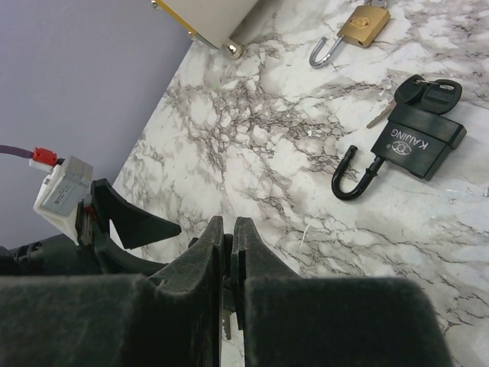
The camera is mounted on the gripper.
### Set the gripper width for the small key near <442, 95>: how wide is it? Answer in inches. Return JSON.
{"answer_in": 1.0}

### Find the depth of the brass padlock near <369, 19>. Answer in inches. Return JSON.
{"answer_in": 12.9}

### What distance is the small key near <442, 95> from the camera at? Answer in inches. Return JSON.
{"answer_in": 9.5}

